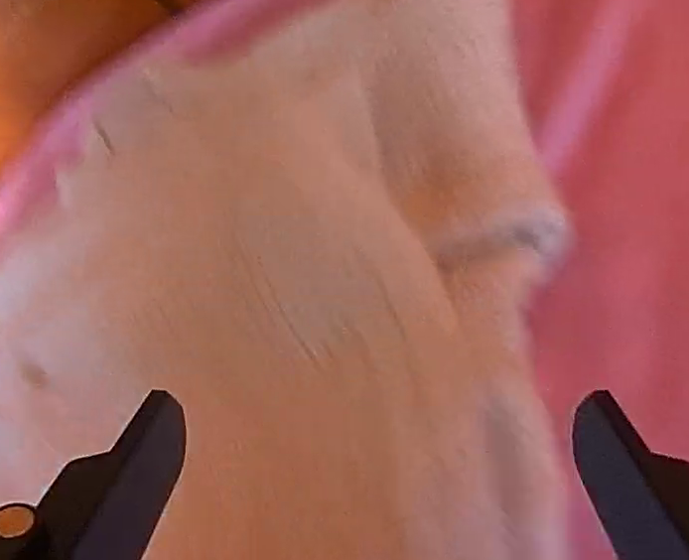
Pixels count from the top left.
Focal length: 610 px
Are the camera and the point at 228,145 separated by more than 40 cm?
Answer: no
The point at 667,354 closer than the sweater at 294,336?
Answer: yes
